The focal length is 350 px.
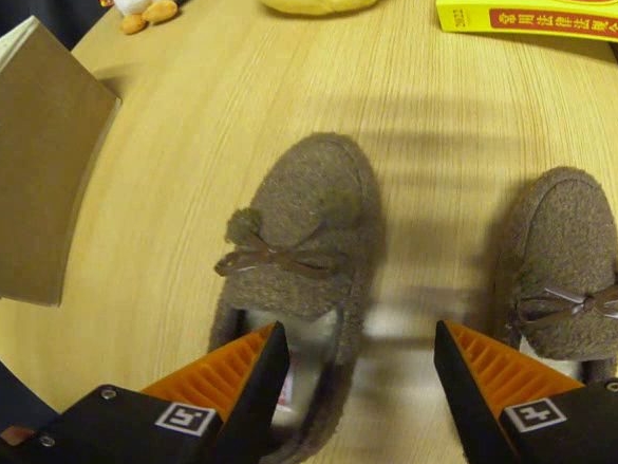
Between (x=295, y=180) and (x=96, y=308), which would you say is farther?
(x=96, y=308)

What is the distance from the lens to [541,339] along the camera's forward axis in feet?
0.432

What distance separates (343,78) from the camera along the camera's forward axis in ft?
0.926

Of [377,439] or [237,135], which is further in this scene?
[237,135]

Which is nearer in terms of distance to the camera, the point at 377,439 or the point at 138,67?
the point at 377,439

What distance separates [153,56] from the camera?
14.22 inches

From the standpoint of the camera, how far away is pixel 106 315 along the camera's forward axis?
0.276 metres

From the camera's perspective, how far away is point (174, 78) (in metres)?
0.336

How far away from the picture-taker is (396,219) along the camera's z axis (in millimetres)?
240

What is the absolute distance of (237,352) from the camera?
0.415ft

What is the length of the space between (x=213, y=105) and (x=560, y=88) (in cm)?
33.2

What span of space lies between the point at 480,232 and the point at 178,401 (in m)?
0.215

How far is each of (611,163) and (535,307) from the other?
18.1 cm

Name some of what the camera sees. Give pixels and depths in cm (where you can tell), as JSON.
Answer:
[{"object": "wooden table", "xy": [415, 71], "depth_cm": 26.6}, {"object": "brown storage box", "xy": [8, 166]}]

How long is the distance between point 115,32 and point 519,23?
0.579 meters

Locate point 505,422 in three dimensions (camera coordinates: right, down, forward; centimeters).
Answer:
(4.6, 5.9, 6.6)

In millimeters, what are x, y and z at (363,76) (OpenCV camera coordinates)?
(46, -159, 278)

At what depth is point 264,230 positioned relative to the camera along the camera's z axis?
0.183 meters
